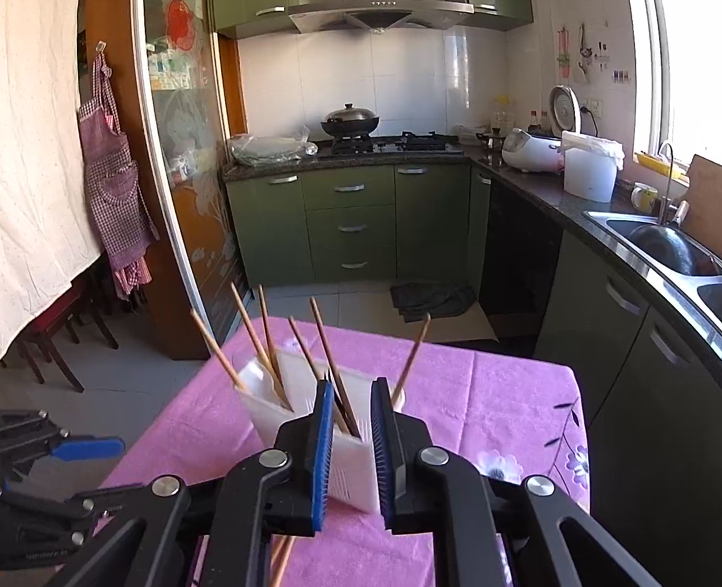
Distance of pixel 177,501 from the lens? 0.2 feet
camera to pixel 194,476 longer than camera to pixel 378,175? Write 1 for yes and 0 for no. 0
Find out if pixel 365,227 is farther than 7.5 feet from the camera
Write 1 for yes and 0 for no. 0
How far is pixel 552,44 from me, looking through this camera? 4.2 feet
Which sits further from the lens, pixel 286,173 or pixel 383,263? Pixel 383,263
